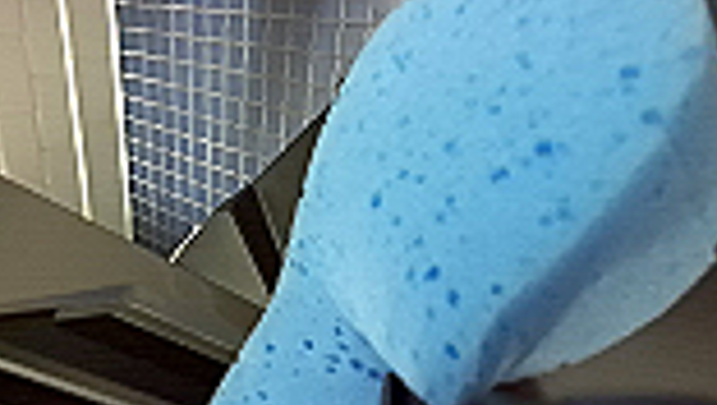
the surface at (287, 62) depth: 70.2 centimeters.
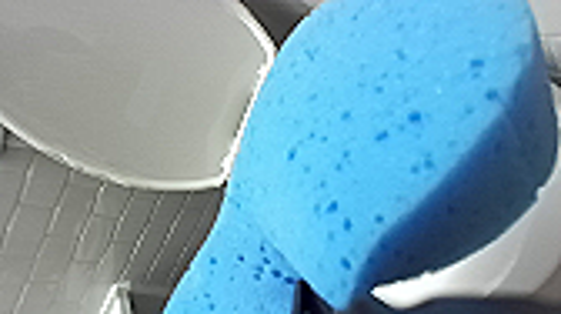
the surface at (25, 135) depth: 41.9 centimeters.
